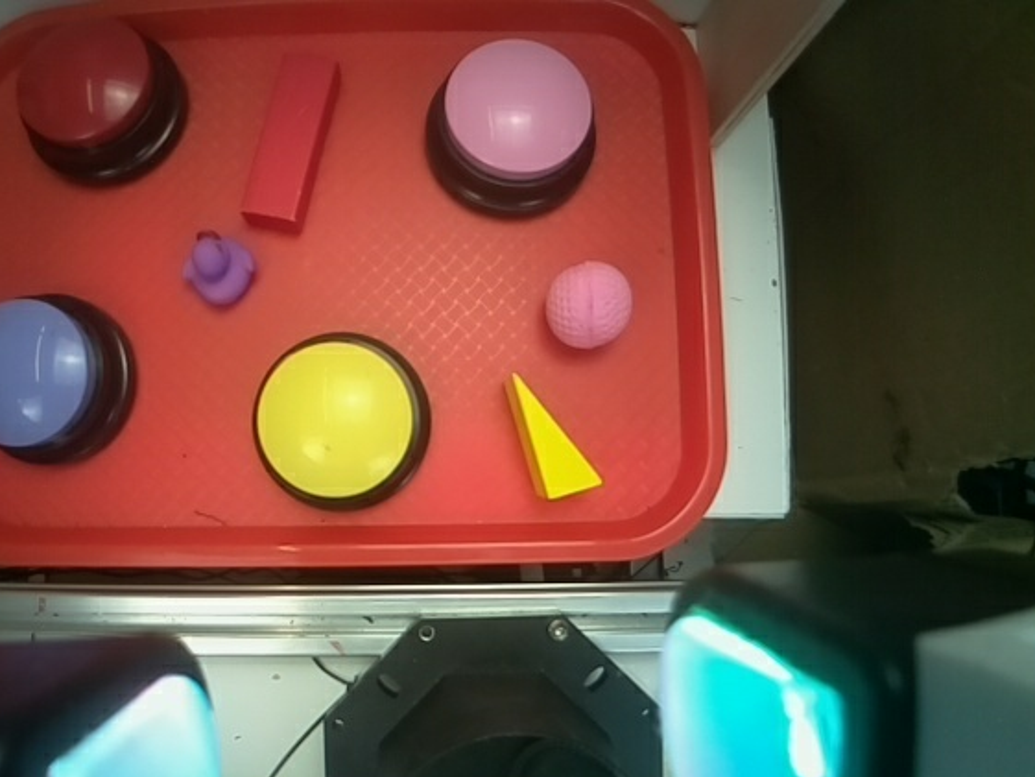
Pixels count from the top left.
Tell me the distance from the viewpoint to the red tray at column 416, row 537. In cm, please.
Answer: 29.9 centimeters
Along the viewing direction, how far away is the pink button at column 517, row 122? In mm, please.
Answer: 279 millimeters
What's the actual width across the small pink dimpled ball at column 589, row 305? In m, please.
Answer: 0.040 meters
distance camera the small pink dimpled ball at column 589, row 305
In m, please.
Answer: 0.276 meters
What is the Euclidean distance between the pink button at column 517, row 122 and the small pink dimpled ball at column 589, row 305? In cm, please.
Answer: 9.3 centimeters
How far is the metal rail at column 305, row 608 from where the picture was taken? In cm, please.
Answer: 30.1 centimeters
